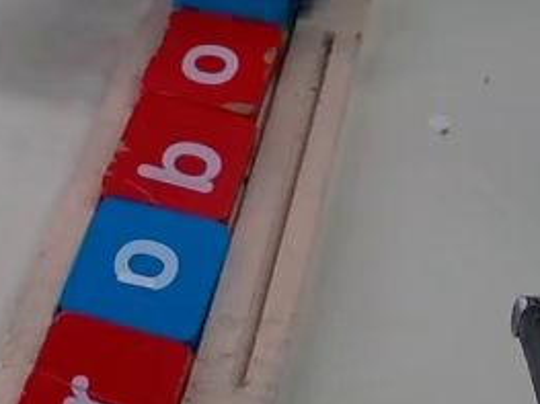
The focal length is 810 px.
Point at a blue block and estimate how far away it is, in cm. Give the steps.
Position in the image: (150, 261)
Edge pixels: (80, 249), (215, 286)
Apparent size = sqrt((215 - 80)^2 + (286 - 249)^2) = 140 px
Real size ≈ 3.1 cm
Distance from the camera = focal length * real size / apparent size = 810 * 3.1 / 140 = 17.9 cm
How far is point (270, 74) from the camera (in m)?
0.205
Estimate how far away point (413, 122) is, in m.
0.203
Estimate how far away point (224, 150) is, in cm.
19.2
